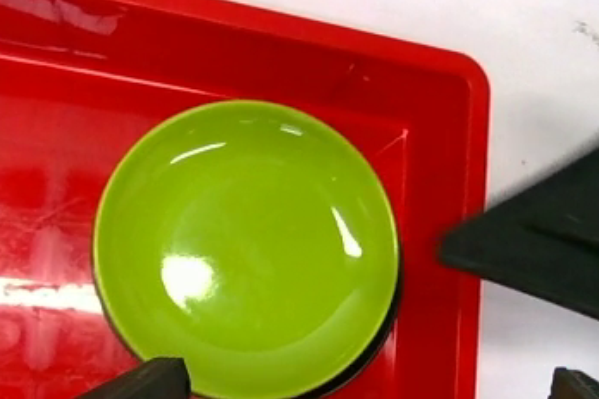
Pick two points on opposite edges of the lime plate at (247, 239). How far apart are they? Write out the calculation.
Real span: about 15.2 cm
Opposite edges: (93, 253), (398, 253)
Span in pixels = 398 - 93 = 305 px
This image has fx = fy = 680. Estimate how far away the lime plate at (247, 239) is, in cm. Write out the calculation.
Depth = focal length * real span / span in pixels = 680 * 15.2 / 305 = 33.9 cm
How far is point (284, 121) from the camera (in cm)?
34.9
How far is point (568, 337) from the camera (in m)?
0.468
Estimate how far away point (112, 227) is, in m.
0.321
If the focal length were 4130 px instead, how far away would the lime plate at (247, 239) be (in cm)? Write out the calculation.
Depth = focal length * real span / span in pixels = 4130 * 15.2 / 305 = 205.8 cm
